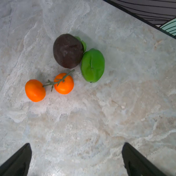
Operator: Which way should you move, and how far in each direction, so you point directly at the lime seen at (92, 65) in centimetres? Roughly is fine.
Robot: 3 centimeters to the right, 4 centimeters up
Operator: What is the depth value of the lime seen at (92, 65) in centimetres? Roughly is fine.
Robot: 19 centimeters
